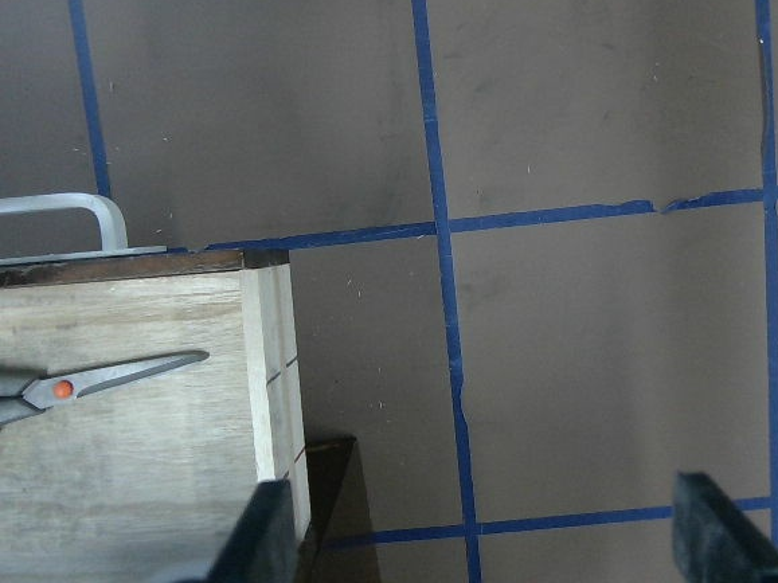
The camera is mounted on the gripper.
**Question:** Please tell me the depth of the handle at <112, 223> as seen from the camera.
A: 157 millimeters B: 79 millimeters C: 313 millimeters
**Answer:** C

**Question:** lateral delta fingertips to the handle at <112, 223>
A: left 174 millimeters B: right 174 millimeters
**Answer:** A

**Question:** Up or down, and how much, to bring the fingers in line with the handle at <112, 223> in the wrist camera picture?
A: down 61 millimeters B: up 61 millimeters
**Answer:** B

